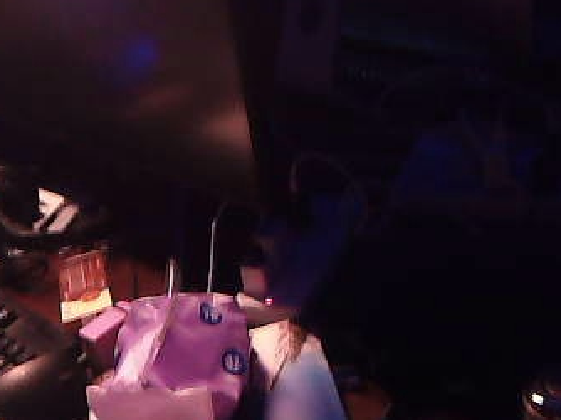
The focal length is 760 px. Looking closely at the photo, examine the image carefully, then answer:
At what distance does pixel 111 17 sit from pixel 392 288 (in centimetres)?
37.0

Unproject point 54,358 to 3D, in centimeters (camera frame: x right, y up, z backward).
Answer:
(-20.1, -13.2, -67.4)

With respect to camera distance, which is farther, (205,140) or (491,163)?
(491,163)

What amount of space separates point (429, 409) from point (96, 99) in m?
0.46

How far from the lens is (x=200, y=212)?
0.91 meters

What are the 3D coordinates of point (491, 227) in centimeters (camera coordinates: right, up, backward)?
(22.9, -1.9, -82.8)

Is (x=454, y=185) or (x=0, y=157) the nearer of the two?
(x=454, y=185)

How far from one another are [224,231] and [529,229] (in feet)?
1.07

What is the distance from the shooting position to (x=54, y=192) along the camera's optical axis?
3.247ft

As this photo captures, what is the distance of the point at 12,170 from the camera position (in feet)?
3.10

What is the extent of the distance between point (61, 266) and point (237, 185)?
298mm

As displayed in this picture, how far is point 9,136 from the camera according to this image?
3.515 ft

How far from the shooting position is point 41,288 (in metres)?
0.85

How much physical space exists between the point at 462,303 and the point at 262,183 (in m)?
0.22

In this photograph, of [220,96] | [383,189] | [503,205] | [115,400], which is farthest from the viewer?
[383,189]

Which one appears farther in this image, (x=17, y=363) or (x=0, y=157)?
(x=0, y=157)

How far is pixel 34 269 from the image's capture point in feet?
2.89

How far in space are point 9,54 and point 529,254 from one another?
2.063 ft

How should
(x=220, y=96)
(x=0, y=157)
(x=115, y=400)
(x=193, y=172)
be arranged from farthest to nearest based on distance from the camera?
(x=0, y=157) → (x=193, y=172) → (x=220, y=96) → (x=115, y=400)

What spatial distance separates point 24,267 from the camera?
2.876ft

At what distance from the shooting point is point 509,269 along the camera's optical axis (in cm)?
75.5

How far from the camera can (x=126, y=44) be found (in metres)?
0.72

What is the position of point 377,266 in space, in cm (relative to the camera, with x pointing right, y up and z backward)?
(10.1, -5.9, -79.3)
